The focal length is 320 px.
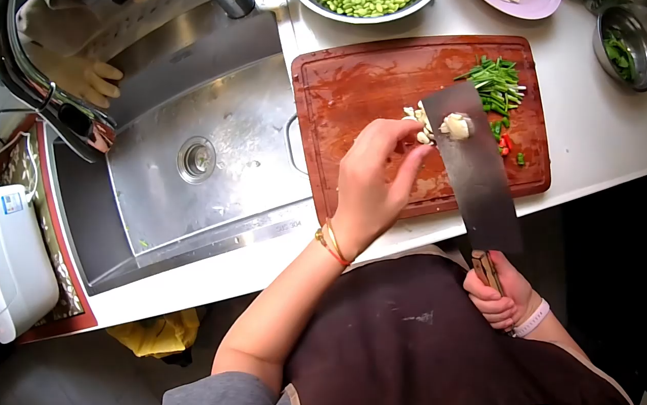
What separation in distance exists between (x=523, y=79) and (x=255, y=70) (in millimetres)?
551

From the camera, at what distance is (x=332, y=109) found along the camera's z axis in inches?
17.93

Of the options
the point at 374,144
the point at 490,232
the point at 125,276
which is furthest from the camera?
the point at 125,276

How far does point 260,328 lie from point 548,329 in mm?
359

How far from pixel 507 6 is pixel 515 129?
21.4 cm

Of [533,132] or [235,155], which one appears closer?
[533,132]

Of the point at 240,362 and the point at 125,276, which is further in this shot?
the point at 125,276

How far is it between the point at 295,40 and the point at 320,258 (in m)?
0.362

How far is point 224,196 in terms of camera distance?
0.725 m

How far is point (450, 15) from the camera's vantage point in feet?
1.382

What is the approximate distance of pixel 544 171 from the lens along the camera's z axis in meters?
0.435

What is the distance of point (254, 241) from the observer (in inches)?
21.26

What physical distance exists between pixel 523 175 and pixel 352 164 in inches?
13.07

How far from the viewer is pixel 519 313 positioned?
1.067 ft

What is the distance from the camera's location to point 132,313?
23.51 inches

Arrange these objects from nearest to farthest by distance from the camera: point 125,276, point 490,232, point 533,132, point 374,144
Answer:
point 374,144 < point 490,232 < point 533,132 < point 125,276

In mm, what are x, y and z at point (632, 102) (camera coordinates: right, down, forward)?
(649, -247, 408)

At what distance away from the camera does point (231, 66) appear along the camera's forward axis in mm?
660

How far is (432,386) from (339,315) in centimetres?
14.6

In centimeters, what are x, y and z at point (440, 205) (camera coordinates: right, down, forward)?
(17.9, 0.3, 46.3)

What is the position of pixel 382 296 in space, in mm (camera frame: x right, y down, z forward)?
(68, 111, 357)

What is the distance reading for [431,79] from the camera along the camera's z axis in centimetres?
43.1

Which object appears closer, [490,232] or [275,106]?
[490,232]
